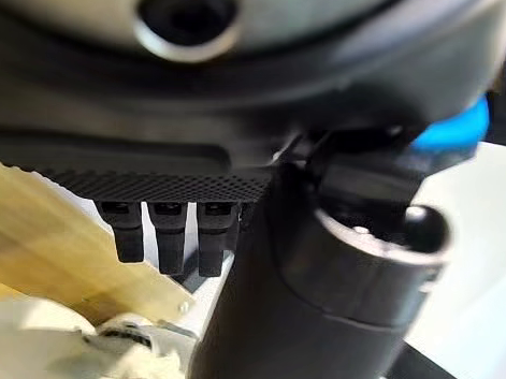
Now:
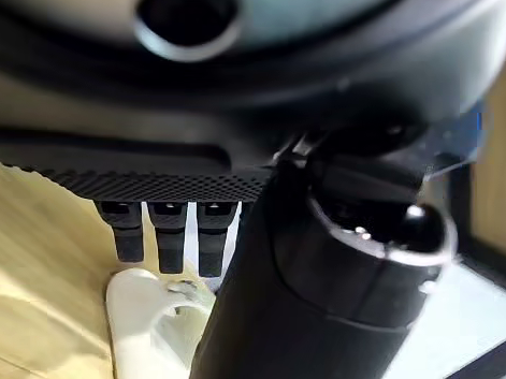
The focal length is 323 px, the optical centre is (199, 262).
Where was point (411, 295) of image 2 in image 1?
on the gripper
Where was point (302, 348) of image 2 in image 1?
on the gripper
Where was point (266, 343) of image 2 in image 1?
on the gripper
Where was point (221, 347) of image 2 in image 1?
on the gripper
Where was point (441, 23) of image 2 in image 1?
on the gripper
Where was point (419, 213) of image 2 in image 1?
on the gripper
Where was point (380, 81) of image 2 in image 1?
on the gripper
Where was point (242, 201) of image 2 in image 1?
on the gripper
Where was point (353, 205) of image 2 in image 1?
on the gripper
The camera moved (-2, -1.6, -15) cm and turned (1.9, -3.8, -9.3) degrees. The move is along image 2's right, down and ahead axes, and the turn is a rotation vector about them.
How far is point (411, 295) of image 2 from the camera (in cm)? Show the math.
In image 1: it moves with the camera, so can't triangulate
Depth ≈ 5.3 cm
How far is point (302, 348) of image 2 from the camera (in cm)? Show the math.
In image 1: it moves with the camera, so can't triangulate
Depth ≈ 6.1 cm
